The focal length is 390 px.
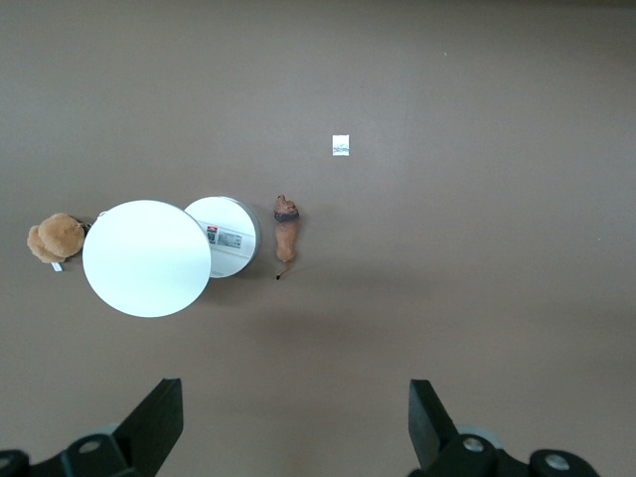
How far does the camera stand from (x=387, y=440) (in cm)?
62.3

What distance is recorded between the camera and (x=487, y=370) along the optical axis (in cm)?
60.4

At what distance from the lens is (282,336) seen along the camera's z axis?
60.2 cm

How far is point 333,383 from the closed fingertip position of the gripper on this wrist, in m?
0.476

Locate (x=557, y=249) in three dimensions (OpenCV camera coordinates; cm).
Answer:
(35.8, 1.1, 57.7)

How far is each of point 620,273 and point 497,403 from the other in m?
0.275

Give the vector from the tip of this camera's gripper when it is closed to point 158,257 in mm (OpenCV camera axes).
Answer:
(-146, -48, 205)

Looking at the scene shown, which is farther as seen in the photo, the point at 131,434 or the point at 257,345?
the point at 257,345

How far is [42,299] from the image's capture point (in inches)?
23.66

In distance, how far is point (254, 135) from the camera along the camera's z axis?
56.3cm

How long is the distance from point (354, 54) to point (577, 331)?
53.9cm

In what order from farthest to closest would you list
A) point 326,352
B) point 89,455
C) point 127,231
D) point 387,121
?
point 326,352, point 387,121, point 127,231, point 89,455

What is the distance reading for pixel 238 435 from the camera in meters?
0.626

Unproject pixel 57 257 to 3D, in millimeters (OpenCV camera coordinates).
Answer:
(-393, 22, 568)

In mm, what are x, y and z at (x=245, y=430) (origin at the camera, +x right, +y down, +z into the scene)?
(-123, 307, 625)

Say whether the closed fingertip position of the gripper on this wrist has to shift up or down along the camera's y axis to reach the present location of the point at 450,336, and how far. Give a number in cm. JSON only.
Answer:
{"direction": "down", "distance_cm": 8.3}

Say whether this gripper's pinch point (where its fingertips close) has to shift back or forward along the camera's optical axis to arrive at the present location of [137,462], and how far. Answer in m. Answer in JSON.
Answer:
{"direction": "back", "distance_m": 0.050}

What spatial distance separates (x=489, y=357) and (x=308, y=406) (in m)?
0.297

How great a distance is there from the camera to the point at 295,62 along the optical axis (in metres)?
0.547

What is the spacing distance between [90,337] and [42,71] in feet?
1.330

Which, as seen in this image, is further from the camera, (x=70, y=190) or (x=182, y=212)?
(x=70, y=190)

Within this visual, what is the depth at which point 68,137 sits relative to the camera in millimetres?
567

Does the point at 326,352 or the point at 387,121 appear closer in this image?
the point at 387,121

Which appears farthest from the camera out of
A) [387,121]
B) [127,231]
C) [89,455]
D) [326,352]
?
[326,352]

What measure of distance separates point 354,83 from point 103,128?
1.225 feet

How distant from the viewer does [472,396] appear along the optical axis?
24.01 inches

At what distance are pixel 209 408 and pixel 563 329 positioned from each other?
1.888 ft
